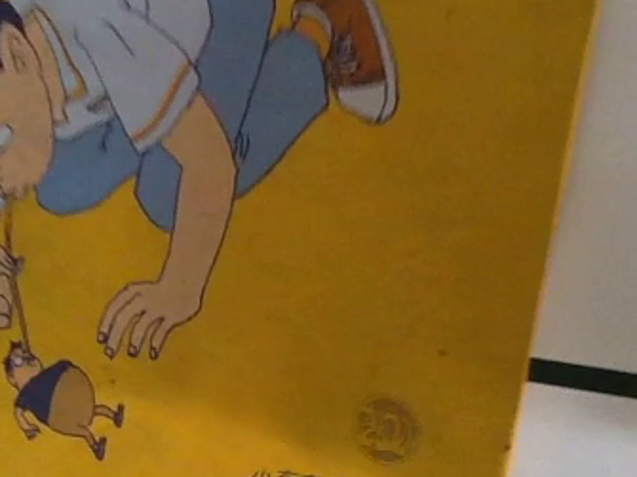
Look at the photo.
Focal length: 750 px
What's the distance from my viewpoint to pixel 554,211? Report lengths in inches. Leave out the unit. 4.5
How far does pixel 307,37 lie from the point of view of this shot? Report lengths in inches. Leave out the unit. 4.9
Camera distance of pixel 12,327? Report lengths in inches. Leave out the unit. 5.6
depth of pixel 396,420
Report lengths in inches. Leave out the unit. 4.7
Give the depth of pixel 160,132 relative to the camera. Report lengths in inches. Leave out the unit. 5.3
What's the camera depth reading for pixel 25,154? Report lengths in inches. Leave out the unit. 5.6
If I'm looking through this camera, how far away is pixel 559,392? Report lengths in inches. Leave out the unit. 4.4
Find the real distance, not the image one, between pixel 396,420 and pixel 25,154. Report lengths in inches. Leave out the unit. 3.3
